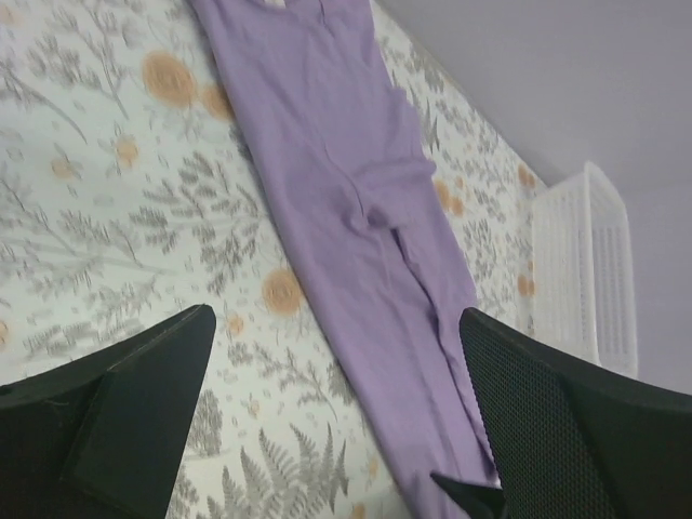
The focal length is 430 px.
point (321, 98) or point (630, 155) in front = point (321, 98)
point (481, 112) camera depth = 66.7 centimetres
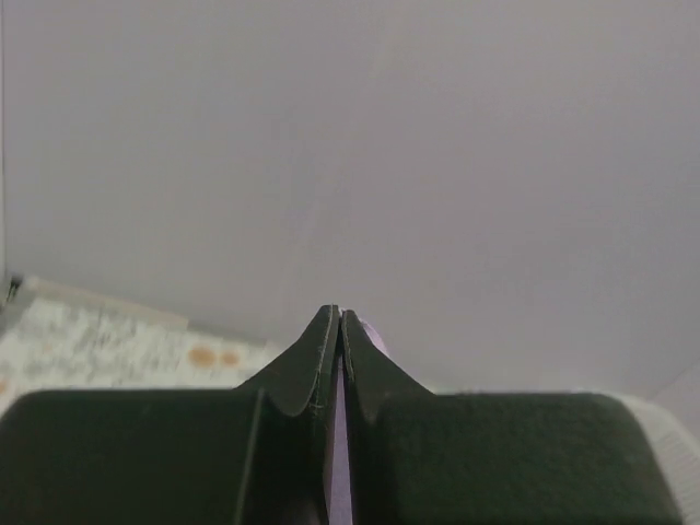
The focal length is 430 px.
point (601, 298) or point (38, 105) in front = point (38, 105)
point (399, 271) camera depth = 66.2 centimetres
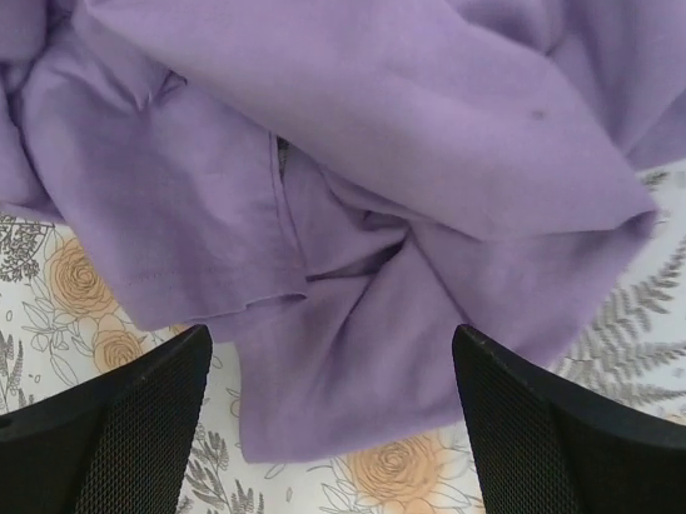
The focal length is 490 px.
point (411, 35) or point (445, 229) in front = point (411, 35)
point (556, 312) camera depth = 17.8 centimetres
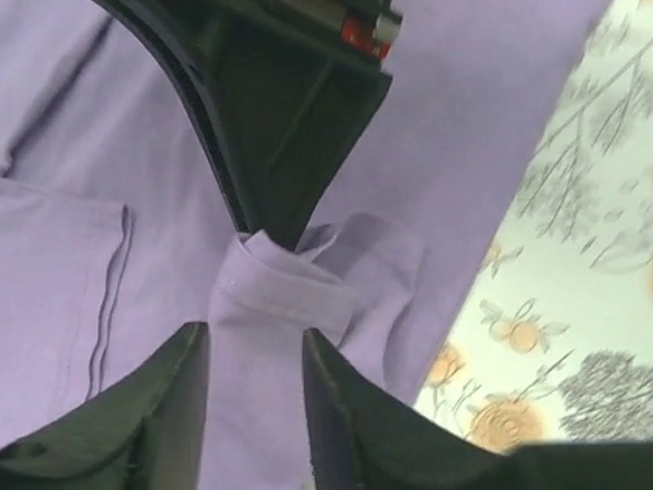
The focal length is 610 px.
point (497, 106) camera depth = 31.6 centimetres
